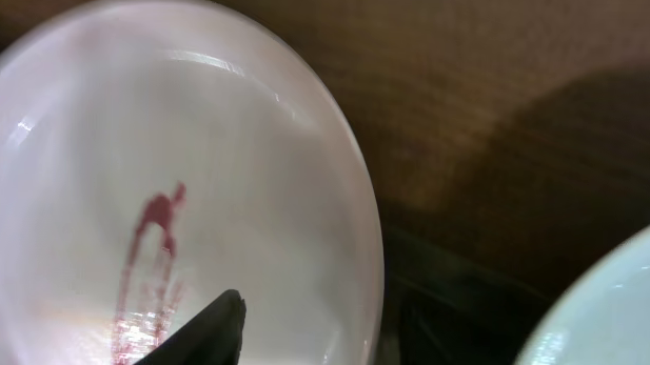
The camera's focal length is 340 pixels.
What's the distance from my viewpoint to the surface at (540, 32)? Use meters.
Its depth is about 0.151m.
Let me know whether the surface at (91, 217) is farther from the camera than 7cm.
yes
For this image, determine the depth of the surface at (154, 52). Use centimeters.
Estimated at 14.4cm.
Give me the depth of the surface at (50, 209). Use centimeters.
About 14.7cm.
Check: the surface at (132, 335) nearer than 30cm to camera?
yes
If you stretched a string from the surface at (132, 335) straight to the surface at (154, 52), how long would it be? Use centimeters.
Straight line: 11.8cm.
